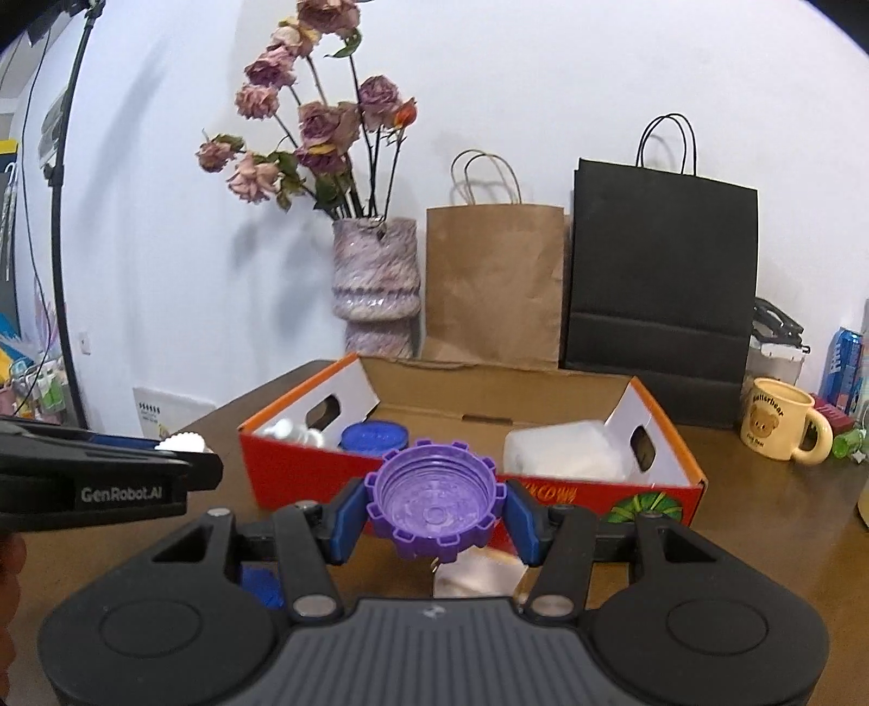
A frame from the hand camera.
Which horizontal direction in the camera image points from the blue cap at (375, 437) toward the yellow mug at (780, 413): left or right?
right
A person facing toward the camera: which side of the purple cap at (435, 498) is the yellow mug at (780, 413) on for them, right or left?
left
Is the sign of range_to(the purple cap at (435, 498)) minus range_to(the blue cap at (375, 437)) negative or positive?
negative
